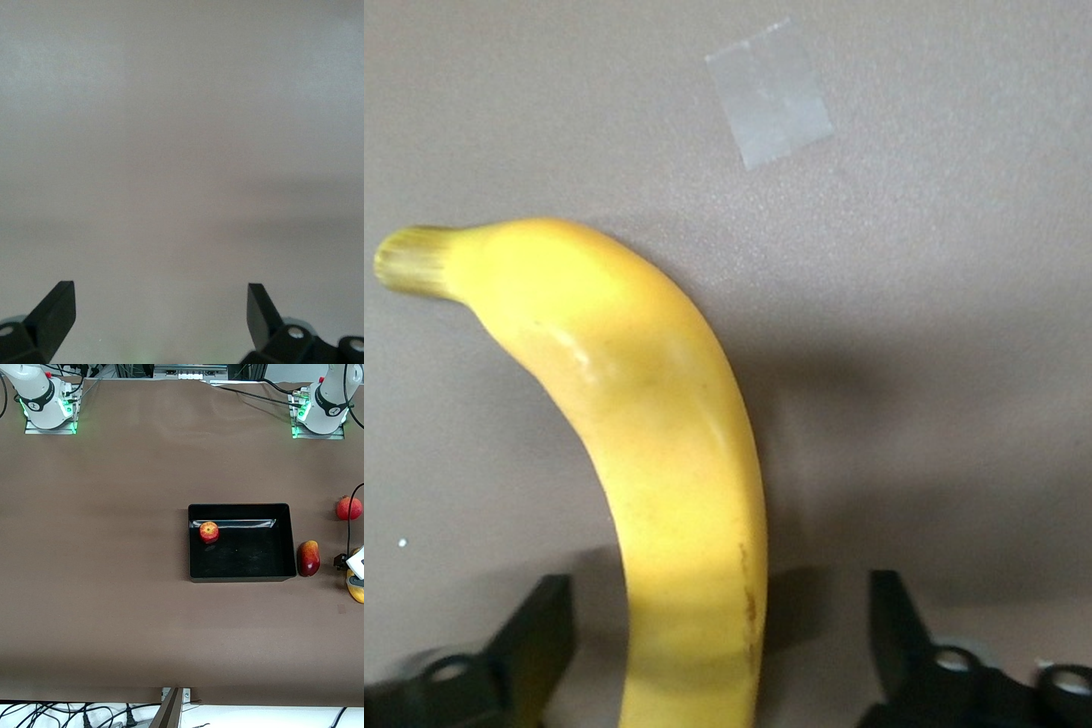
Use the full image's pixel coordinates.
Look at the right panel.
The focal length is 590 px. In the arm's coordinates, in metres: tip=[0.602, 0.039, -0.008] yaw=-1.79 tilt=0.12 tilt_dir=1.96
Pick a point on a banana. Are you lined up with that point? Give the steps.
Banana: at (657, 456)
Going straight down, the gripper lands at: (722, 593)
Gap right in the picture: about -0.007 m
Gap up in the picture: about 0.050 m
Picture right, in the arm's axes = (cos(yaw), sin(yaw)) = (cos(-1.79), sin(-1.79)) = (-0.217, -0.976)
Picture up, in the arm's axes = (-sin(yaw), cos(yaw)) = (0.976, -0.217)
Move = gap right * picture right + gap up * picture up = -0.007 * (-0.217, -0.976) + 0.050 * (0.976, -0.217) = (0.050, -0.004) m
New position = tip + move = (0.602, 0.039) + (0.050, -0.004) = (0.652, 0.035) m
Distance to move = sqrt(0.050^2 + (-0.004)^2) = 0.050 m
Lined up (within 0.02 m)? 0.050 >= 0.02, so no
